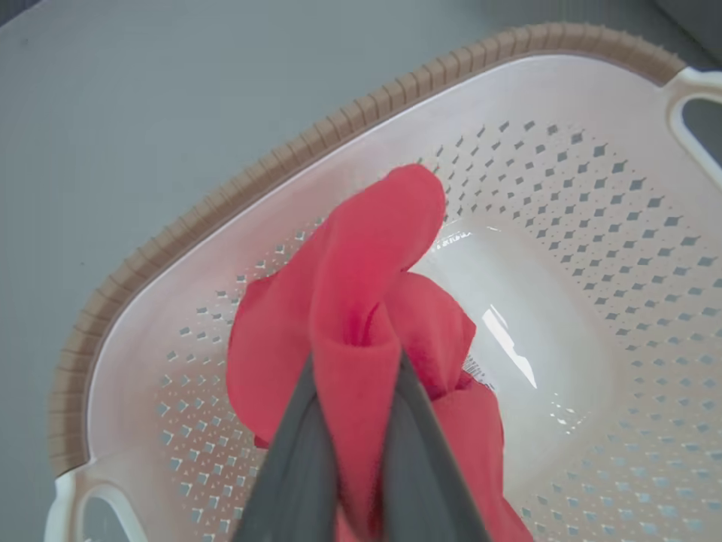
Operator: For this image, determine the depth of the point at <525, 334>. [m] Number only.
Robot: 0.294
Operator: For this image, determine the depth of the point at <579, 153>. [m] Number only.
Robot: 0.185
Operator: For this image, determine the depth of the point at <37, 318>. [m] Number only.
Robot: 0.352
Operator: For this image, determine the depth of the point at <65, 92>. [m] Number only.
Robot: 0.404
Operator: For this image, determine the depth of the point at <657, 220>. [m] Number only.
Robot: 0.175
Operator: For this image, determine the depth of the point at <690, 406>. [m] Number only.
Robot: 0.195
